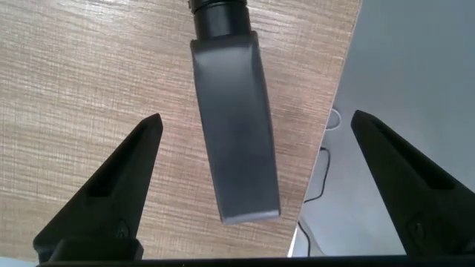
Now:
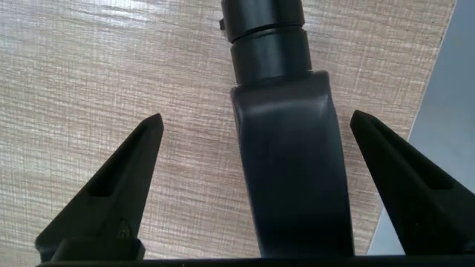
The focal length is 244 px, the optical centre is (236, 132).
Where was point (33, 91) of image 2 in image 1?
[28, 52]
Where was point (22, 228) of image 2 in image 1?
[9, 176]
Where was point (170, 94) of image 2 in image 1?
[147, 59]
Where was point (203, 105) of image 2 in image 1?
[174, 71]
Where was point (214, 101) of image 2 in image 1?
[183, 67]
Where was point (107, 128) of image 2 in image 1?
[93, 87]
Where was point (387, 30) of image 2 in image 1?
[315, 17]
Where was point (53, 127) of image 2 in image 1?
[44, 84]
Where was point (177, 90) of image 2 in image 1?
[153, 56]
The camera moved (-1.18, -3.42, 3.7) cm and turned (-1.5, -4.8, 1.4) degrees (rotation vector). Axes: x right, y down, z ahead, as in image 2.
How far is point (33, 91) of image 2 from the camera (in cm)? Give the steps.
In image 1: (28, 52)
Lens distortion: small
Corrected for the turn = (28, 52) rotated by (1.5, 4.8, -1.4) degrees = (58, 55)
Shift in y = 55 - 91 = -36 px
Pixels from centre = 55 - 132 = -77 px
Depth = (focal length * move down - pixels from centre * move ahead) / shift = (244 * (-3.42) - (-77) * 3.7) / (-36) = (-834.48 - (-284.9)) / (-36) = -549.58 / (-36) = 15.3 cm
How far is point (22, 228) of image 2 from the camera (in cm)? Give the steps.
In image 1: (9, 176)
Lens distortion: small
Corrected for the turn = (9, 176) rotated by (1.5, 4.8, -1.4) degrees = (46, 172)
Shift in y = 172 - 228 = -56 px
Pixels from centre = 172 - 132 = 40 px
Depth = (focal length * move down - pixels from centre * move ahead) / shift = (244 * (-3.42) - 40 * 3.7) / (-56) = (-834.48 - 148) / (-56) = -982.48 / (-56) = 17.5 cm
